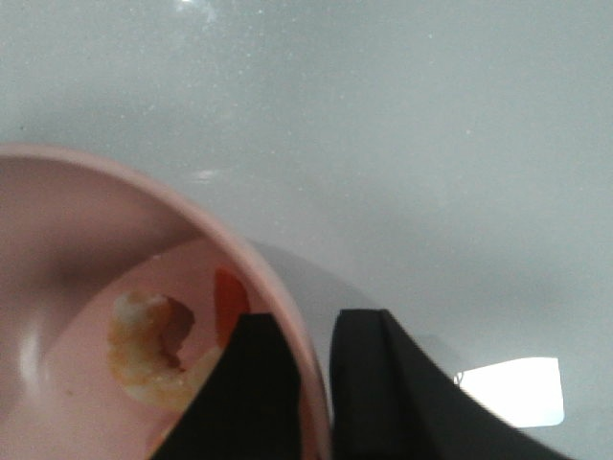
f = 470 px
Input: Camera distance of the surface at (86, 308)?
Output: Around 15 centimeters.
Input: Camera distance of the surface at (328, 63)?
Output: Around 15 centimeters.
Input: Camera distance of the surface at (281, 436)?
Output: Around 7 centimeters.
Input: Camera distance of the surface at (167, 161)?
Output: Around 15 centimeters.
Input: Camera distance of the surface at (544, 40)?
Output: Around 14 centimeters.
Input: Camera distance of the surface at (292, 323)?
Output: Around 10 centimeters.
